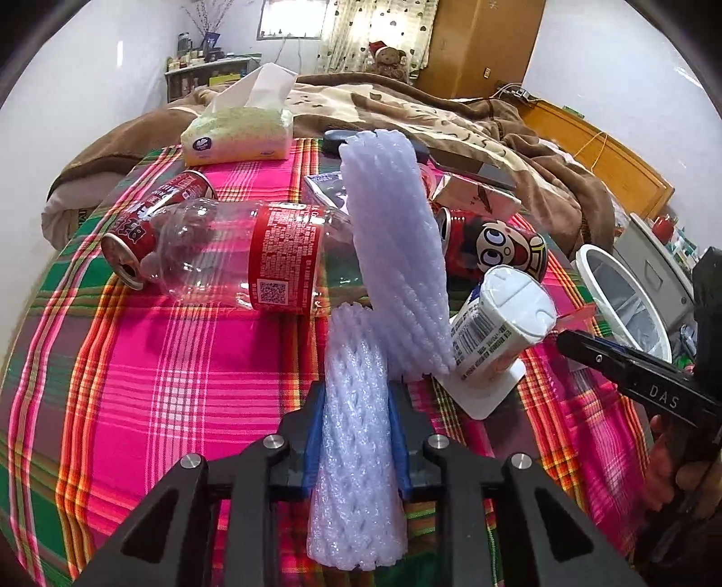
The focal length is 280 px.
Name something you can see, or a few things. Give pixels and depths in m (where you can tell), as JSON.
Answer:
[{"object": "plaid tablecloth", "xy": [158, 361], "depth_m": 0.125}, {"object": "white foam net sleeve", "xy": [356, 456]}, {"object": "white square lid", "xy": [489, 398], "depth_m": 0.143}]

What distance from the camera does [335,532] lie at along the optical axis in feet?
0.22

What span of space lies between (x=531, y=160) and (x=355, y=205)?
3.541ft

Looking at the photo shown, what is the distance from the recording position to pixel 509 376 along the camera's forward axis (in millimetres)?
154

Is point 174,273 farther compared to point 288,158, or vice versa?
point 288,158

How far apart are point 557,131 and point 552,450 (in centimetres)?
186.9

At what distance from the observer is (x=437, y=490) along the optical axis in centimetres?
6.4

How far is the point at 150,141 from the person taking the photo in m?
0.35

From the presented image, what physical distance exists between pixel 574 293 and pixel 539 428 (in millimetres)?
183

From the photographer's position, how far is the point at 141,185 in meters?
0.23

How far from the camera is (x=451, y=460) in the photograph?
68 millimetres

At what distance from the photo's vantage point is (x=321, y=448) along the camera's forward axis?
8.7cm

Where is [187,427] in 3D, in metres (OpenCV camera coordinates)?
(-0.083, 0.053, 0.109)

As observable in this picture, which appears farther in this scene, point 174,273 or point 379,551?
point 174,273

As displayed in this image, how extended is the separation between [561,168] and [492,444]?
1059mm

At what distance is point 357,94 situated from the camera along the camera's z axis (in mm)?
844

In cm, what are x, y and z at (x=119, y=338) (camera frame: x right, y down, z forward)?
(-14.9, 1.3, 12.5)

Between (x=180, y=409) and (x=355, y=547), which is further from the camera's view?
(x=180, y=409)
